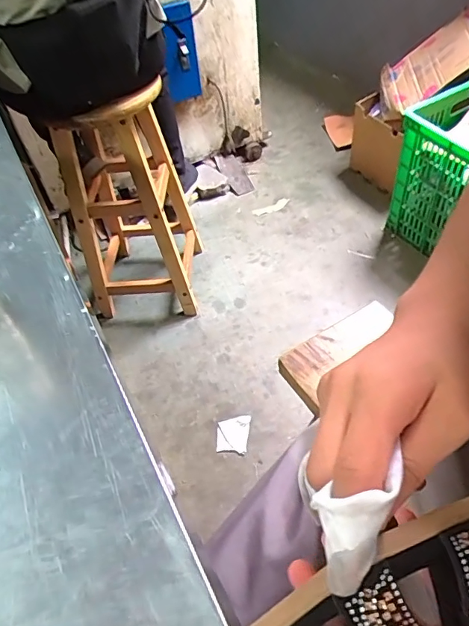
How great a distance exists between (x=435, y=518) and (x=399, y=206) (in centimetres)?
132.3

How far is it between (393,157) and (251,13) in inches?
27.17

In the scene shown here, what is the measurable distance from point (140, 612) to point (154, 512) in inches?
1.89

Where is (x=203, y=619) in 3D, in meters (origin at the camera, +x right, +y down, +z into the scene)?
(-0.015, 0.151, 0.227)

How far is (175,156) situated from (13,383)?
1.227m

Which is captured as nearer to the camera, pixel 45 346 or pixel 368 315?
pixel 45 346

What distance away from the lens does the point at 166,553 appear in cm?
24.7

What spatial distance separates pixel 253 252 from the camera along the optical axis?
1.495 m

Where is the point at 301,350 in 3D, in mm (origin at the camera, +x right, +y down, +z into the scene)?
(85, 48, 582)

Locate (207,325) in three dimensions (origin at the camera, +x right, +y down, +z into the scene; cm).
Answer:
(-7.6, 3.5, 131.0)

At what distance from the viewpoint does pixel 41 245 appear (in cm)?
41.6

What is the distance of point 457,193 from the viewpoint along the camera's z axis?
1.199 metres

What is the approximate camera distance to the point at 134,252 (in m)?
1.539

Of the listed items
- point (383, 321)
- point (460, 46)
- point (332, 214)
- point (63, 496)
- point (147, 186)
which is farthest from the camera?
point (332, 214)

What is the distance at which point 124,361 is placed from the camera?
4.036ft

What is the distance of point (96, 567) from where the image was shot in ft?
0.810

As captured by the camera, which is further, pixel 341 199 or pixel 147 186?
pixel 341 199

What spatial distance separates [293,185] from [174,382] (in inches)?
34.71

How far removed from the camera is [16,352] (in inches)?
13.73

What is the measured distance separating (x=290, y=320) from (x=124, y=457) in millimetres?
1043

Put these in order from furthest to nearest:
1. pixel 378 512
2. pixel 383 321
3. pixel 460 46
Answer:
pixel 460 46
pixel 383 321
pixel 378 512

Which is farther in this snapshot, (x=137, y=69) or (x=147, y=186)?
(x=147, y=186)

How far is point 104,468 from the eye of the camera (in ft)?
0.920
